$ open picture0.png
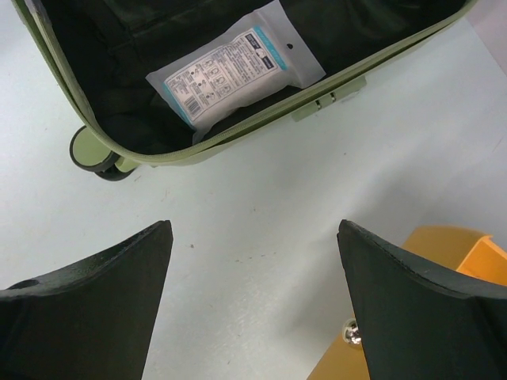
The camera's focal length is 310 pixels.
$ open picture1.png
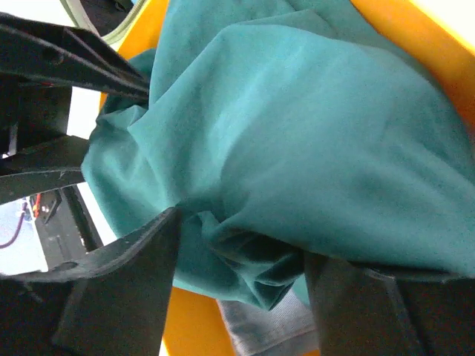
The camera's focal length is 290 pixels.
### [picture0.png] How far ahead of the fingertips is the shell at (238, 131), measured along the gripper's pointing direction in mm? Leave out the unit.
131

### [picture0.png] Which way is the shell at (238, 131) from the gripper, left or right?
left

